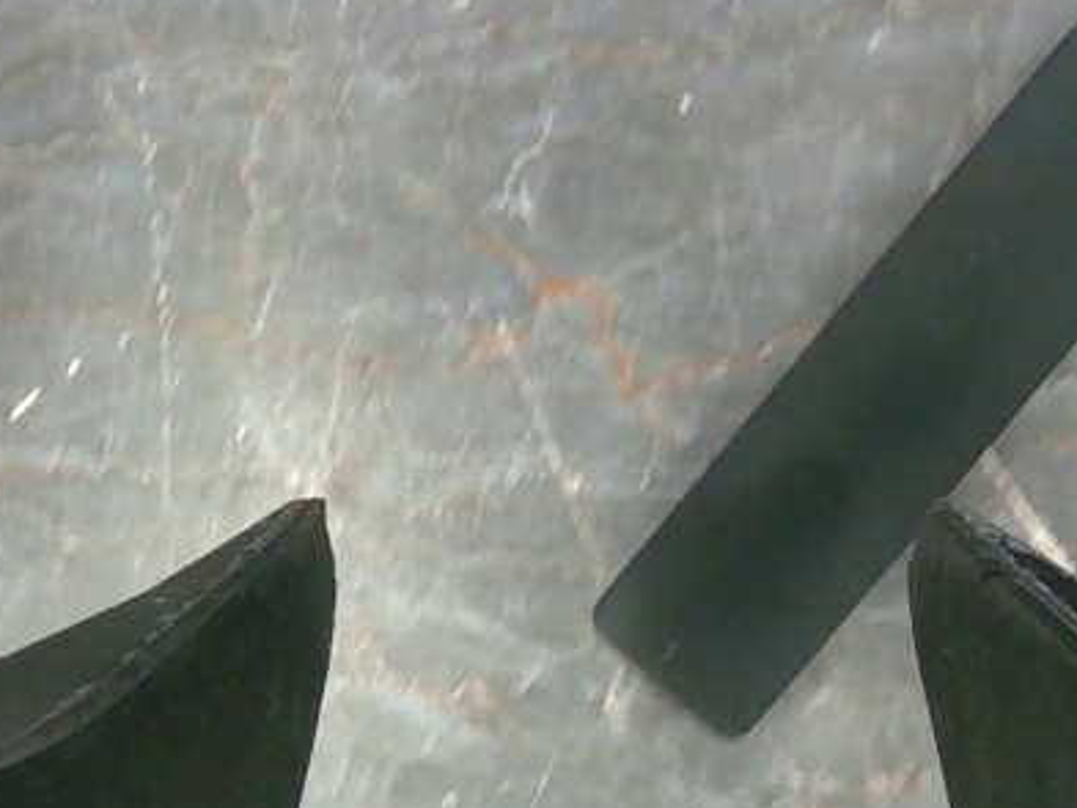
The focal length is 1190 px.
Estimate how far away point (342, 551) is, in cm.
24.2
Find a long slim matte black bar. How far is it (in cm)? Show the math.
Pixel: (1031, 234)
Edge pixels: (835, 312), (991, 442)
Span in pixels = √((991 − 835)² + (442 − 312)²) = 203 px
Physical span ≈ 3.8 cm
Depth = focal length × physical span / span in pixels = 1190 × 3.8 / 203 = 22.3 cm
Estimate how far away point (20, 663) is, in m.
0.094
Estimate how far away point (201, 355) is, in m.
0.245
